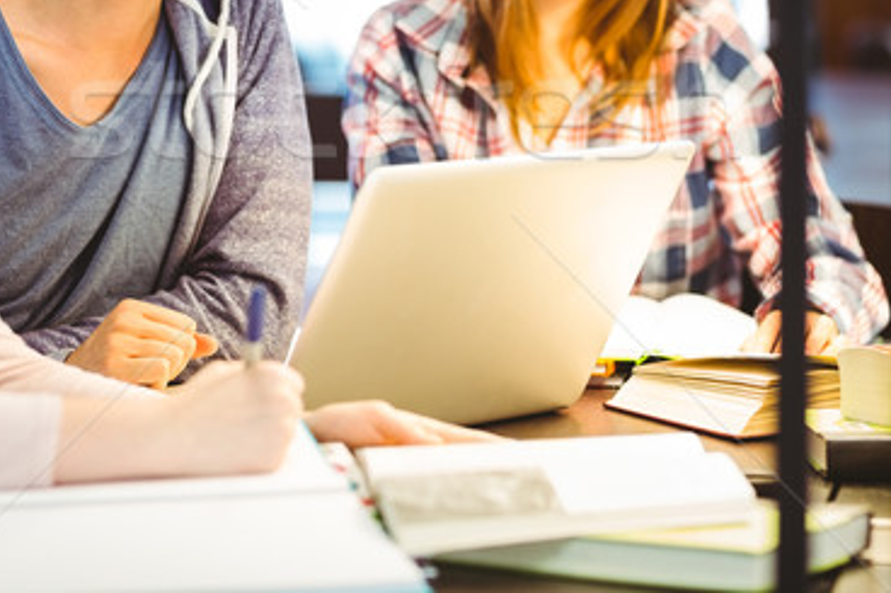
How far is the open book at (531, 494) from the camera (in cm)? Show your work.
Opposite edges: (375, 506), (752, 486)
Real span ≈ 22.8 cm
Span in the image = √((752 - 375)² + (506 - 486)²) = 378 px
Focal length ≈ 3200 px
Depth = focal length · real span / span in the image = 3200 · 22.8 / 378 = 193.0 cm
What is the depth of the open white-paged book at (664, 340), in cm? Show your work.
Opposite edges: (593, 368), (755, 328)
Real span ≈ 12.4 cm
Span in the image = √((755 - 593)² + (368 - 328)²) = 167 px
Depth = focal length · real span / span in the image = 3200 · 12.4 / 167 = 237.6 cm
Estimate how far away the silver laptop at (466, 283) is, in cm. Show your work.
Opposite edges: (309, 402), (690, 146)
Real span ≈ 30.0 cm
Span in the image = √((690 - 309)² + (402 - 146)²) = 459 px
Depth = focal length · real span / span in the image = 3200 · 30.0 / 459 = 209.2 cm
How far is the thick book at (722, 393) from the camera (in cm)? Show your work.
Opposite edges: (606, 401), (840, 401)
Real span ≈ 15.7 cm
Span in the image = 840 - 606 = 234 px
Depth = focal length · real span / span in the image = 3200 · 15.7 / 234 = 214.7 cm
